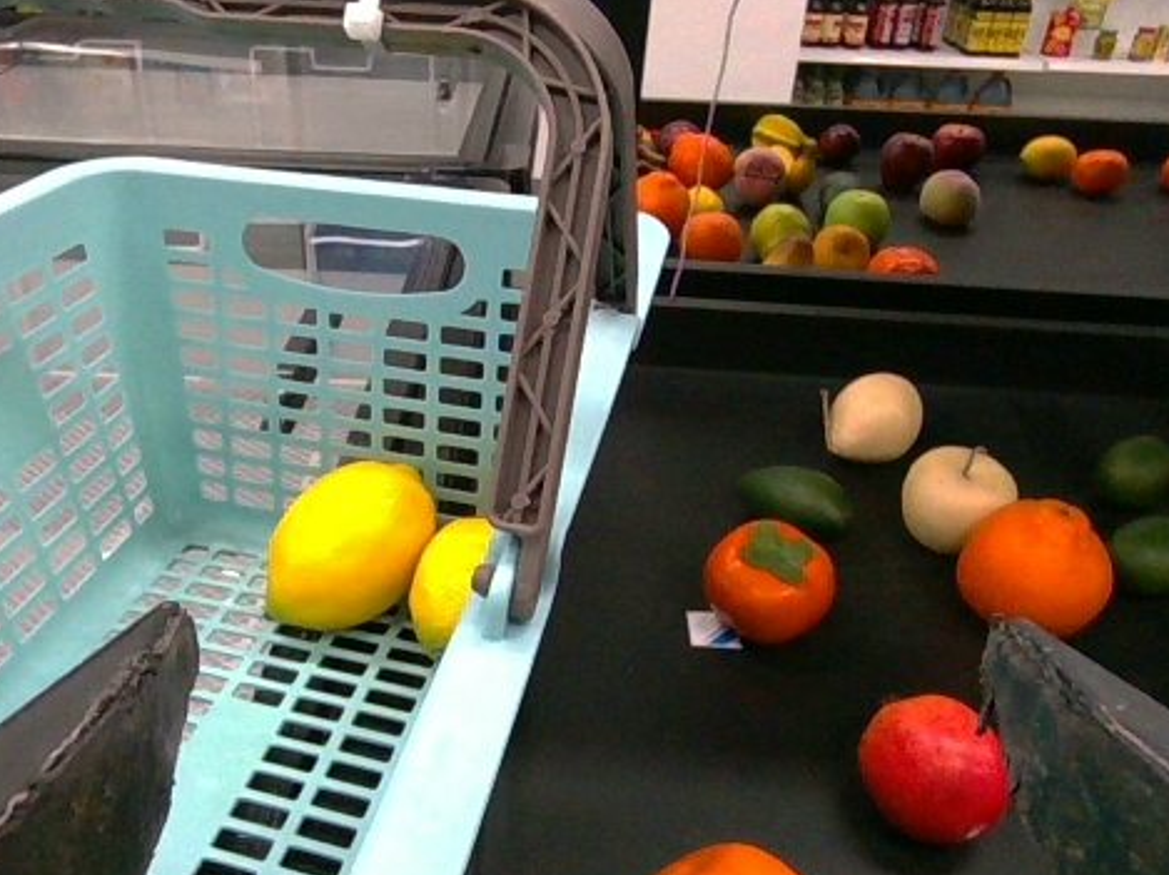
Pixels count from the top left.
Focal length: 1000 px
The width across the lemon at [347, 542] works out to 6.8 centimeters.
